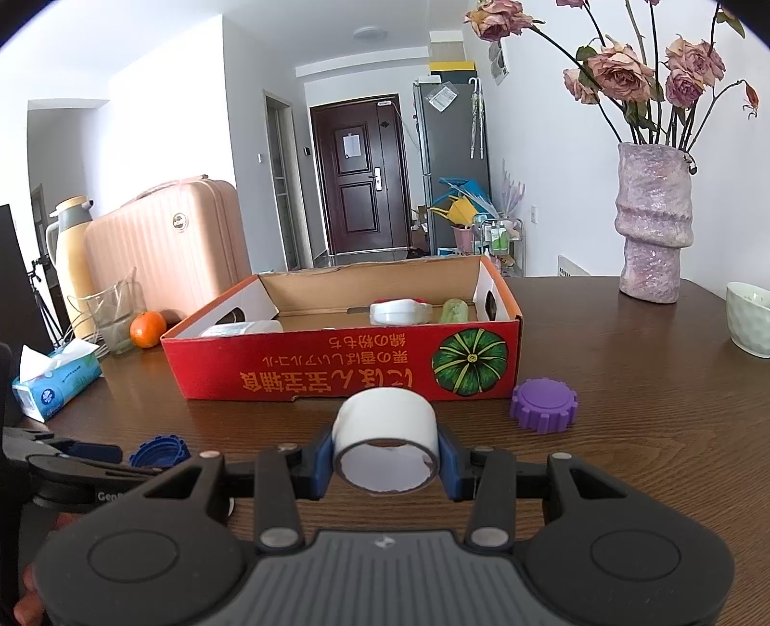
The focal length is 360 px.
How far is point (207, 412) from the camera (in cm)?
31.0
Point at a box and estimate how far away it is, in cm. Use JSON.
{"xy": [327, 350], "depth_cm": 27.9}
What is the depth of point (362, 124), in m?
3.998
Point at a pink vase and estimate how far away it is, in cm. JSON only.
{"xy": [653, 220], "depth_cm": 37.9}
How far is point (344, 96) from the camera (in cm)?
377.7
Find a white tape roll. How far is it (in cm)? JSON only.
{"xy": [383, 431], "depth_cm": 11.6}
